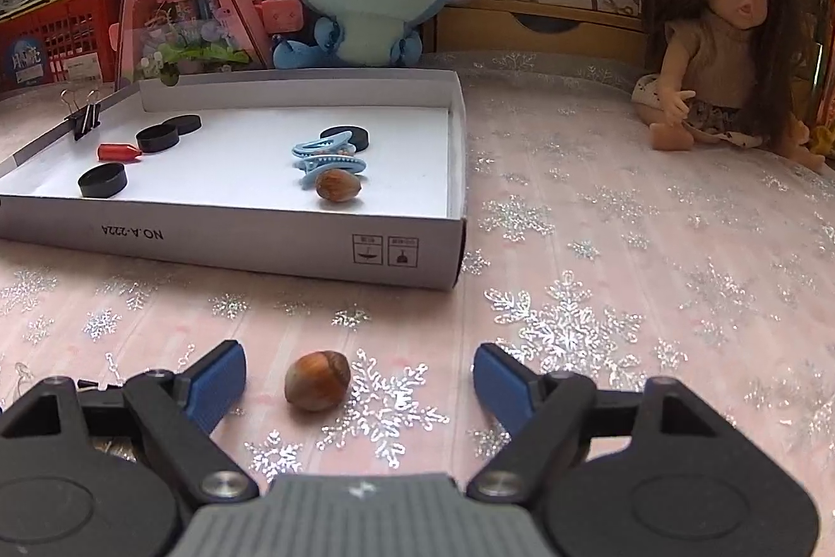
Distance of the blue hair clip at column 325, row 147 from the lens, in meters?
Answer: 0.291 m.
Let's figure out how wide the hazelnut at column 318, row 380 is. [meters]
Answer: 0.021 m.
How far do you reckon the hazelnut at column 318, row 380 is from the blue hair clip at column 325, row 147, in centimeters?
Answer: 17.7 cm.
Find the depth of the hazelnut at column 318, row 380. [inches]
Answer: 5.7 in.
